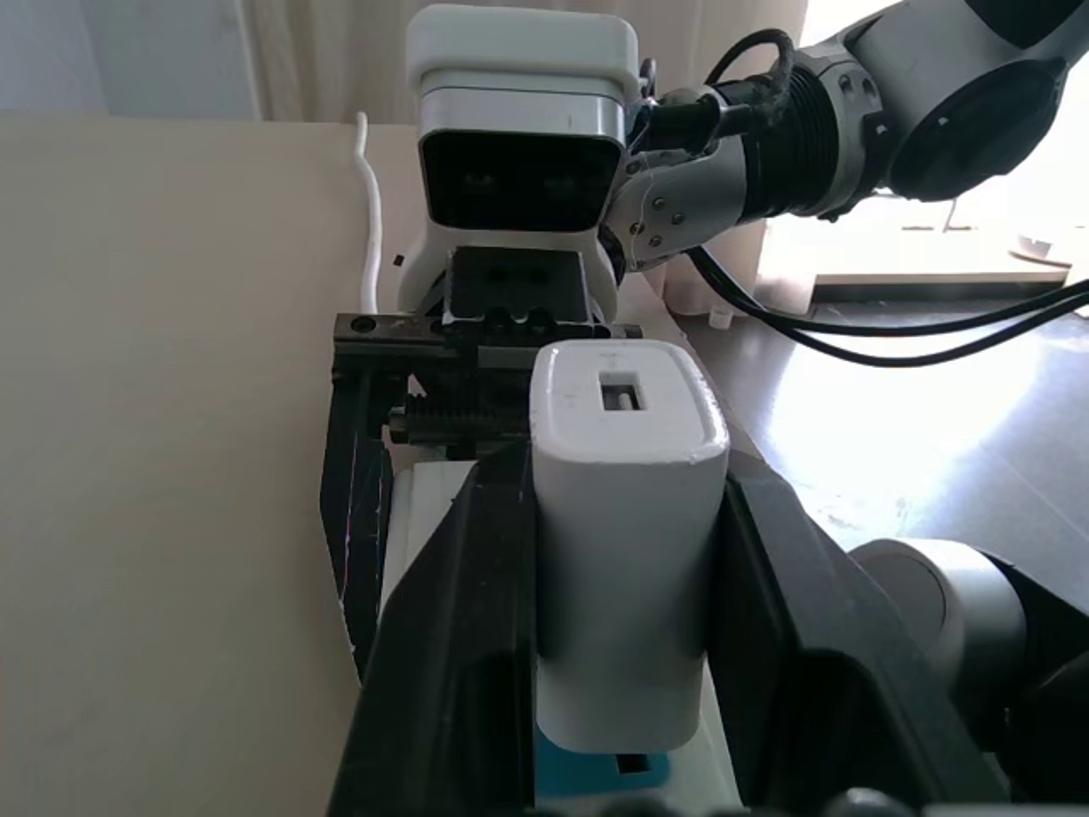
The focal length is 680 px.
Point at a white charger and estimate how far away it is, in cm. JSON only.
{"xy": [620, 545], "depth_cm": 7.5}
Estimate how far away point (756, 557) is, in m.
0.068
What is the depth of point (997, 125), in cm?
24.9
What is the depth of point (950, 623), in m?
0.293
